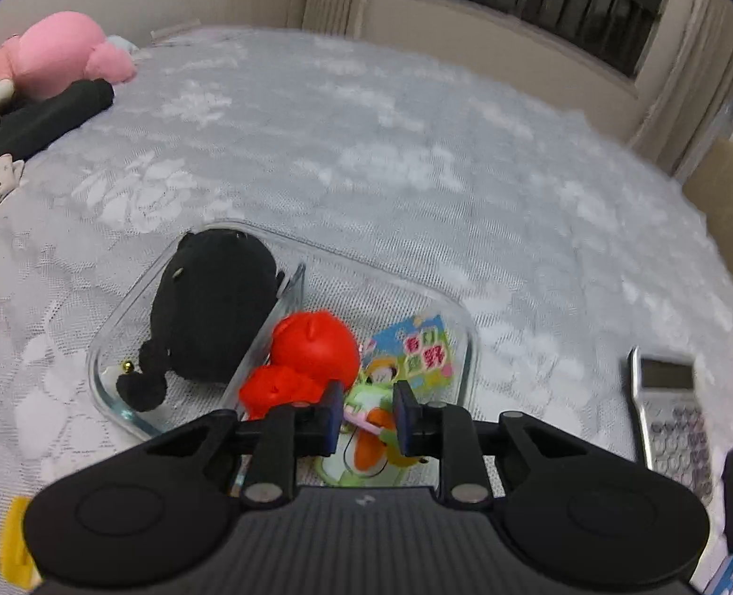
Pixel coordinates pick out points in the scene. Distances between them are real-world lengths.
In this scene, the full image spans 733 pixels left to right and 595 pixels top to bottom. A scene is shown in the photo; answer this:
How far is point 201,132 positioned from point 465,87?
0.663m

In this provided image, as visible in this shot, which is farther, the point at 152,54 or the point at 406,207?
the point at 152,54

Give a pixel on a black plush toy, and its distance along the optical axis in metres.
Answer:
[214, 306], 0.159 metres

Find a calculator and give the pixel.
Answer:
(671,414)

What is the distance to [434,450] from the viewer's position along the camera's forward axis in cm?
9.2

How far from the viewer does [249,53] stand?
0.666 metres

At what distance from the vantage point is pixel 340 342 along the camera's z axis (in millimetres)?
169

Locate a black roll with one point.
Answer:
(45, 117)

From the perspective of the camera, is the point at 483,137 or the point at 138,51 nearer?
the point at 483,137

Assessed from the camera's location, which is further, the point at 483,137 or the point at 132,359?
the point at 483,137

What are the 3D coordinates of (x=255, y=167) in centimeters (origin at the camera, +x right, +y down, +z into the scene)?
(-11.7, -13.7, 34.0)

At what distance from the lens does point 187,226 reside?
0.269 m

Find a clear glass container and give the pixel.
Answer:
(468,348)

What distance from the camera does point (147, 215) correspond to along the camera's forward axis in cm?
27.0

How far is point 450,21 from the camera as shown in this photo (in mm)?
1386

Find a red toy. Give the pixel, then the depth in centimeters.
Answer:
[314,353], 16.4 centimeters

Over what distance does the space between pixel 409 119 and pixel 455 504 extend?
0.556 m

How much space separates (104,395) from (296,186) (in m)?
0.260

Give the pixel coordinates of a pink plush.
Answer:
[59,56]

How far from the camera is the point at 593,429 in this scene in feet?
0.721

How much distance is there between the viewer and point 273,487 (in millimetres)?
58

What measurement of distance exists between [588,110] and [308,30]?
161.3 centimetres

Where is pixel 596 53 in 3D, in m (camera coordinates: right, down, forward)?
(1.242, -1.335, 1.238)
